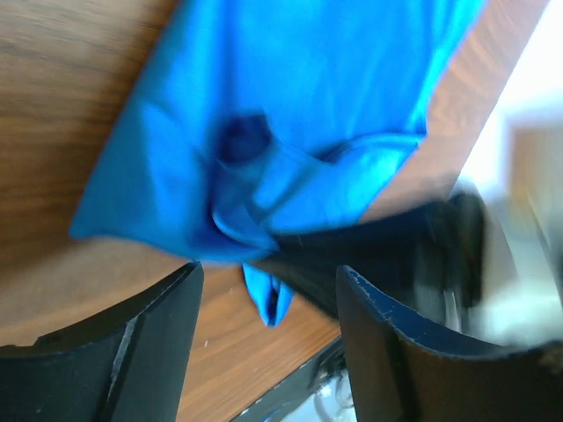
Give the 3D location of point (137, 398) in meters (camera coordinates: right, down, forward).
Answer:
(-0.036, 0.045, 0.082)

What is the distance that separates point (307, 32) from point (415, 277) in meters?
0.13

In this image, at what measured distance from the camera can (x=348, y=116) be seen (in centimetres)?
24.4

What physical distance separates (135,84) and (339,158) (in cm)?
16.2

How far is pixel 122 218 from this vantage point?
13.6cm

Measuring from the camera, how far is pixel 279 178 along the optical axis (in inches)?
8.30

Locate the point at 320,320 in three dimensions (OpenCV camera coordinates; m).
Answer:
(0.043, 0.138, 0.442)

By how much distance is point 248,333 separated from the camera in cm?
30.0

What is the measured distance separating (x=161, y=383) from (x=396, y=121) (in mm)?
270

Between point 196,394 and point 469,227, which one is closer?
point 469,227

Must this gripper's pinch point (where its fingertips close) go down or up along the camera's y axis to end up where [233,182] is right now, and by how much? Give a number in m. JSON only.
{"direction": "up", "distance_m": 0.040}

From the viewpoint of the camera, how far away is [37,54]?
101 millimetres

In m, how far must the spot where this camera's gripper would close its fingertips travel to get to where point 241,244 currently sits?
0.04

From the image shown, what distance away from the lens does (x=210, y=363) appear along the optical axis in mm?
274

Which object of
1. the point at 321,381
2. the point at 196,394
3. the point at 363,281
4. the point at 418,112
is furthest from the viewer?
the point at 321,381

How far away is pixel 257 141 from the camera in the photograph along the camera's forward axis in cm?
18.0

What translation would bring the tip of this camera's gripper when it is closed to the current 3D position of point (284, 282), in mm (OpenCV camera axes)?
(7, 18, 62)

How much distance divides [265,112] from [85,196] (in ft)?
0.32

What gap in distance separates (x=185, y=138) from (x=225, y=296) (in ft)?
0.44

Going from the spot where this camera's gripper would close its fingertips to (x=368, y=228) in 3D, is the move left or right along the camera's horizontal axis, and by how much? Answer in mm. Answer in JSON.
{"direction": "right", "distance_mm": 48}

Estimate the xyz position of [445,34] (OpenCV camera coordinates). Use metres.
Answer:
(0.134, -0.152, 0.287)

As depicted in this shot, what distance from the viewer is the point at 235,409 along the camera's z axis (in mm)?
366

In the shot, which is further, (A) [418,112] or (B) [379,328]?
(A) [418,112]

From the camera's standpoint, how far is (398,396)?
0.226ft

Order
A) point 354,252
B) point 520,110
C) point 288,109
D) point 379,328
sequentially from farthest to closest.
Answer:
point 520,110, point 288,109, point 354,252, point 379,328

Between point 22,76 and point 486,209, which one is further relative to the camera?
point 486,209

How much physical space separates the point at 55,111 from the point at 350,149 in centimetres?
19.7
